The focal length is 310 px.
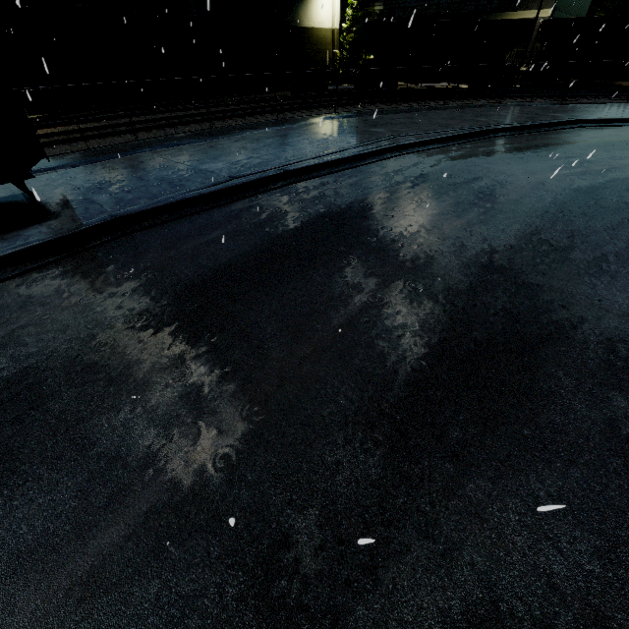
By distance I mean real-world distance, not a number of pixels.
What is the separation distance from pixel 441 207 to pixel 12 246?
29.8 ft

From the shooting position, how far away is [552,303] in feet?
15.6

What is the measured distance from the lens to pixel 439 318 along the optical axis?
14.9 feet

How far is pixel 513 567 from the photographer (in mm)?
2352

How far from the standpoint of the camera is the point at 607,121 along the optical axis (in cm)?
1537

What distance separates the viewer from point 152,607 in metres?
2.21

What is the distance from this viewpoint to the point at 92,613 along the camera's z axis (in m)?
2.20

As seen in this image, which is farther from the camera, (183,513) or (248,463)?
(248,463)

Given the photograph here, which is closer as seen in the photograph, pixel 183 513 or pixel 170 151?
pixel 183 513

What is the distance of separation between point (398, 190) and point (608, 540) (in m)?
8.16

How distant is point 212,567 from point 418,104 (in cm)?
2529

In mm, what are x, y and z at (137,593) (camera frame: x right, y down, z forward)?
(-1285, 2018, 2277)

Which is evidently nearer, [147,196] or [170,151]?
[147,196]

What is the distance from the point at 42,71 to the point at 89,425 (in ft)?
90.9

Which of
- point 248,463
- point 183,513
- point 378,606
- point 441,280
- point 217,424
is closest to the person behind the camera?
point 378,606

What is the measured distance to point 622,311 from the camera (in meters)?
4.59

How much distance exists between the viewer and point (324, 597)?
2242 millimetres

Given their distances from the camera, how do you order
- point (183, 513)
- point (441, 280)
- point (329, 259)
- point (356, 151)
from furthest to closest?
point (356, 151) > point (329, 259) > point (441, 280) > point (183, 513)

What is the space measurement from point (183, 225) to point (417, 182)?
260 inches

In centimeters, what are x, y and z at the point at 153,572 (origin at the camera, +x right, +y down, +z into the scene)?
(-121, 194, 237)

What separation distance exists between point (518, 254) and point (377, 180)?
4.95 metres

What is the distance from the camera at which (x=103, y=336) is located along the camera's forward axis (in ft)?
14.4

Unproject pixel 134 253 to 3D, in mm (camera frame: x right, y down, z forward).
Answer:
(-3580, -1219, 6242)
